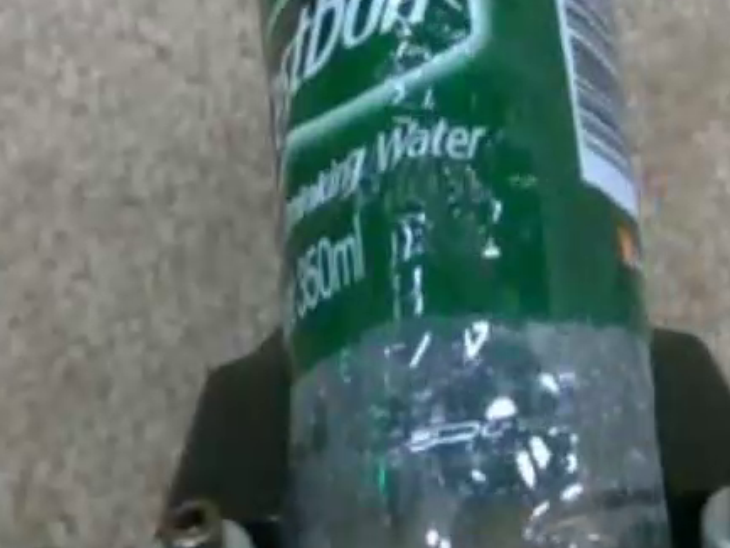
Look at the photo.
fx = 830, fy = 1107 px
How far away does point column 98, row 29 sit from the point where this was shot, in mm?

around 149 mm

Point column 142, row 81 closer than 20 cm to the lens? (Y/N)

Y

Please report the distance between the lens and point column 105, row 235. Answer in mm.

around 140 mm

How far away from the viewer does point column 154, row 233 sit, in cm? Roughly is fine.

around 14 cm

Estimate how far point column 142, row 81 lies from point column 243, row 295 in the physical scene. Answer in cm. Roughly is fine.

around 3 cm

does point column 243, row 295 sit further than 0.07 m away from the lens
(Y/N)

Y

